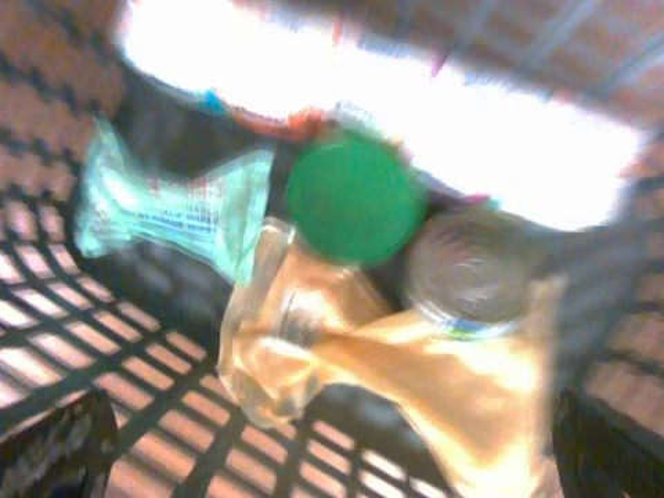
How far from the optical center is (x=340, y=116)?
23.1 centimetres

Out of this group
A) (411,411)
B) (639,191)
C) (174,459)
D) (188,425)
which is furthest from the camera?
(639,191)

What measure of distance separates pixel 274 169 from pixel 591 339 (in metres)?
0.238

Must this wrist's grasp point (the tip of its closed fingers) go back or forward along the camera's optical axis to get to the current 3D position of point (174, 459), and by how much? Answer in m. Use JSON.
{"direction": "forward", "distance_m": 0.102}

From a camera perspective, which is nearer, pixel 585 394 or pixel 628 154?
pixel 628 154

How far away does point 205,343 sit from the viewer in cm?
29.6

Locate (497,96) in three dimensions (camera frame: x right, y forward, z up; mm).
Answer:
(83, 221, 76)

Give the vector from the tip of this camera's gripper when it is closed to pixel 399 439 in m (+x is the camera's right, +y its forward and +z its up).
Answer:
(0.044, 0.204, -0.092)

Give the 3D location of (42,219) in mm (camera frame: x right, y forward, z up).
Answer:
(-176, 273, 18)

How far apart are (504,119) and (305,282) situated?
14.7 centimetres

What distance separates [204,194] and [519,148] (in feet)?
0.567

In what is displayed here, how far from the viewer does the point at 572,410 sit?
0.286 feet

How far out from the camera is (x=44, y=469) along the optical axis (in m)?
0.074

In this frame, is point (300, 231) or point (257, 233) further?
point (257, 233)

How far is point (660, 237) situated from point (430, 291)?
0.149 metres

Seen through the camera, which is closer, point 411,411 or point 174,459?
point 174,459

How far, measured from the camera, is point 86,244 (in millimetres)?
295

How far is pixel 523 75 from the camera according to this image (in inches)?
8.79

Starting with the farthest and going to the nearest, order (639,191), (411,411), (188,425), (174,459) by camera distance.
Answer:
(639,191) → (411,411) → (188,425) → (174,459)

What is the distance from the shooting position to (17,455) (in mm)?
68

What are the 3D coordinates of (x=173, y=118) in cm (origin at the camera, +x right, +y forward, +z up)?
(-10.8, 30.6, 8.9)

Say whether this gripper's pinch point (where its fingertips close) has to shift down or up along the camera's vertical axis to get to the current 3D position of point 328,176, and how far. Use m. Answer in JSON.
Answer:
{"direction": "up", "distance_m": 0.070}

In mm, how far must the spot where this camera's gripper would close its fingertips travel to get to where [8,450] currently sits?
57

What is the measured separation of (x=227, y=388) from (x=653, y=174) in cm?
27.6

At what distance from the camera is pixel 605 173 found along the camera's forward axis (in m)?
0.214

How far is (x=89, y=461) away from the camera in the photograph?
8.6 centimetres

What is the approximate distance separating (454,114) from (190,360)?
205 millimetres
